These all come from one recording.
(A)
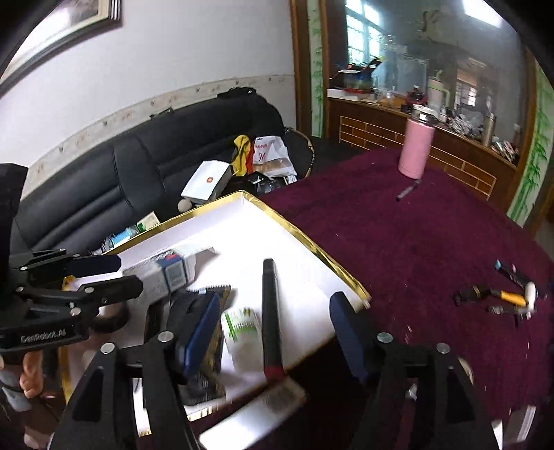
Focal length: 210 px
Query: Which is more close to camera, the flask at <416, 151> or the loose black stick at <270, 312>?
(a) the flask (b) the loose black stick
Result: b
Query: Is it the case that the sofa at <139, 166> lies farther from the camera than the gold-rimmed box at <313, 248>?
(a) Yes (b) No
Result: a
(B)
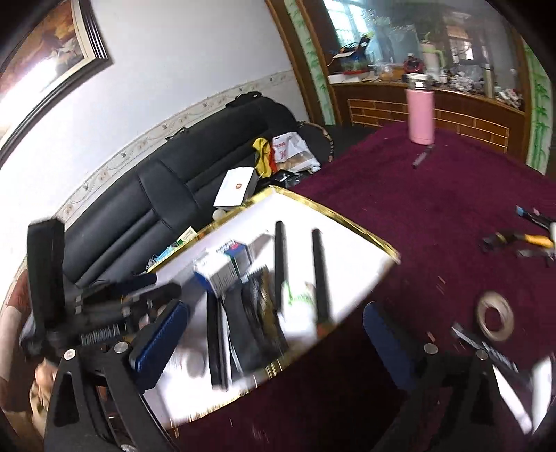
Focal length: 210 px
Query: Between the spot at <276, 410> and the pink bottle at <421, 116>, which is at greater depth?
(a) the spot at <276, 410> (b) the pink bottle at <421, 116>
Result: b
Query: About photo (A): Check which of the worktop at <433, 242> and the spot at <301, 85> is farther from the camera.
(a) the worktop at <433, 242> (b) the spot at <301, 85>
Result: b
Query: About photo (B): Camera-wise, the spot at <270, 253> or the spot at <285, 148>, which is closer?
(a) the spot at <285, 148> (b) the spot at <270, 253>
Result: b
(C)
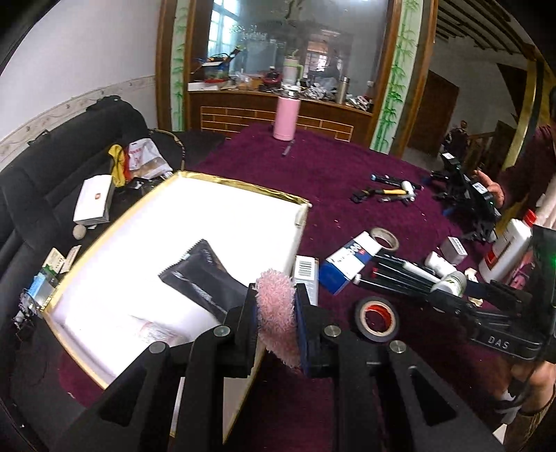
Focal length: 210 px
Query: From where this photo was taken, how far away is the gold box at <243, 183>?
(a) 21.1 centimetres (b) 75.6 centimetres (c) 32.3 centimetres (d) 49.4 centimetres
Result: c
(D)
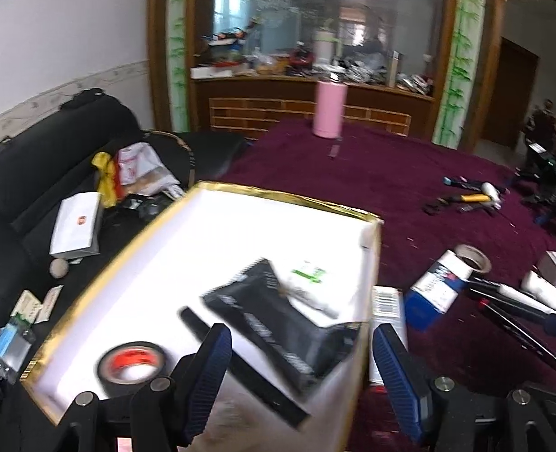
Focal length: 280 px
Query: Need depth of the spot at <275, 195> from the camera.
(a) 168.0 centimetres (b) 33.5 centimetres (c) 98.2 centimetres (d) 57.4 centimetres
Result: b
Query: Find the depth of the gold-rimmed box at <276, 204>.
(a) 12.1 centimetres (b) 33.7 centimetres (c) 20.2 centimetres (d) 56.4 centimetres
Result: b
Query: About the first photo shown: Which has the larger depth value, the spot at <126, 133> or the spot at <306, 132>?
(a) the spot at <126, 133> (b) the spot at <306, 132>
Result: b
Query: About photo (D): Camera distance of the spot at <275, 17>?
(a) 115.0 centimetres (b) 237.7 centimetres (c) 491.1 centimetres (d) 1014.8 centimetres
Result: a
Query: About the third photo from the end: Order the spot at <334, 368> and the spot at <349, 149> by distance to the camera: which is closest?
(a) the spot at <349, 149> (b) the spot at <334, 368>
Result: b
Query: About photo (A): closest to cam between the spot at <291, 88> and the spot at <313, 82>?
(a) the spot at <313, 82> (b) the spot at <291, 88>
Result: a
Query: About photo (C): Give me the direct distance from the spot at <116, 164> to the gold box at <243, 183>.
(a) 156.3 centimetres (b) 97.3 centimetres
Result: b
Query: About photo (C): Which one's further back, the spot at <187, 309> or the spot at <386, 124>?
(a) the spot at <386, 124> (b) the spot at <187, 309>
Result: a
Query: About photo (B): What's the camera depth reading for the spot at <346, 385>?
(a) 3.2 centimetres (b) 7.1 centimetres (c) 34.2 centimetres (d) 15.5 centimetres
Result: d
